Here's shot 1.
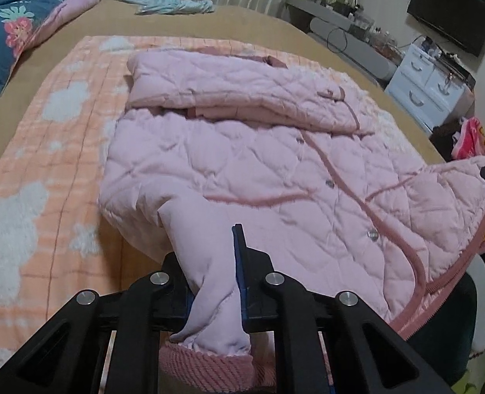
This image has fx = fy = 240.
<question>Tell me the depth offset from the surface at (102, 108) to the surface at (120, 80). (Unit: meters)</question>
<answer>0.069</answer>
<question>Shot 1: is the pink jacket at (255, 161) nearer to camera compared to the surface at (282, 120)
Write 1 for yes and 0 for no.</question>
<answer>1</answer>
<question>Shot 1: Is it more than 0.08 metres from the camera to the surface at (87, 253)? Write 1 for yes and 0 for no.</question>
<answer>1</answer>
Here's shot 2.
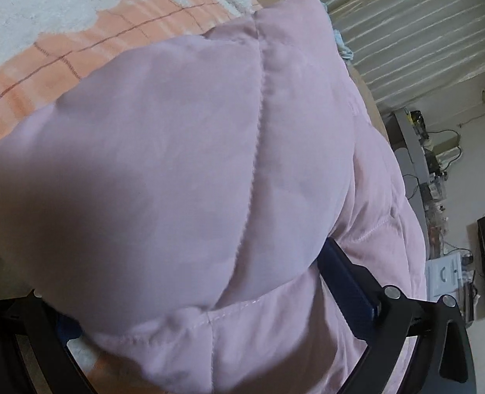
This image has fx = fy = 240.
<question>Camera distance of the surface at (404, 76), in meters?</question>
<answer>1.917</answer>
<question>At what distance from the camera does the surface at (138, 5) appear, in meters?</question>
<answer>0.143</answer>
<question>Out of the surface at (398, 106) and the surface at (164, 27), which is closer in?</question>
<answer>surface at (164, 27)</answer>
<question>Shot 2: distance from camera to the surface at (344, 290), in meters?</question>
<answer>0.081</answer>
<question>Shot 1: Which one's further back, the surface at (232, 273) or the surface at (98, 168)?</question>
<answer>surface at (98, 168)</answer>
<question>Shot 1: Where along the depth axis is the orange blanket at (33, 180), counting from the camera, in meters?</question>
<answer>0.211</answer>
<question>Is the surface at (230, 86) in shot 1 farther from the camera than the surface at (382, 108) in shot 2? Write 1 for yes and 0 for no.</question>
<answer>0</answer>
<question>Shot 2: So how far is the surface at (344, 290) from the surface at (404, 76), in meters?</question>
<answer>2.842</answer>
